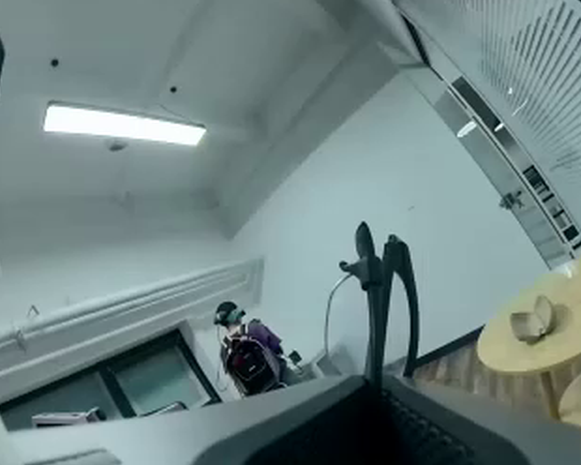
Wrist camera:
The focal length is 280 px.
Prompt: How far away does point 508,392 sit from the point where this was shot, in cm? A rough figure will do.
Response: approximately 127 centimeters

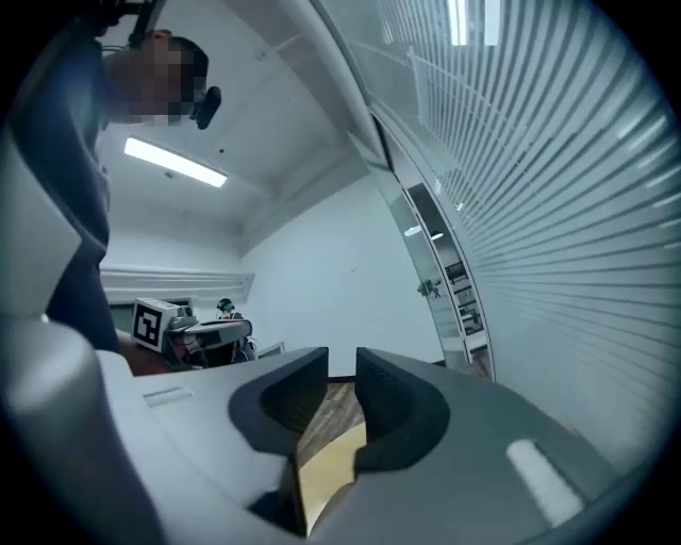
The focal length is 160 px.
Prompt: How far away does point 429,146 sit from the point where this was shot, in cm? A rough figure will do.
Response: approximately 56 centimeters

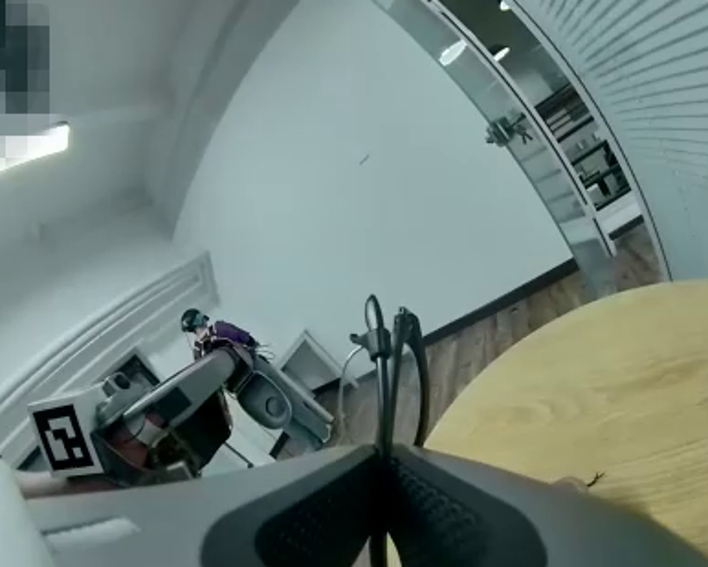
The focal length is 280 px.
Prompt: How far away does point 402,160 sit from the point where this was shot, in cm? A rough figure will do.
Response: approximately 168 centimeters

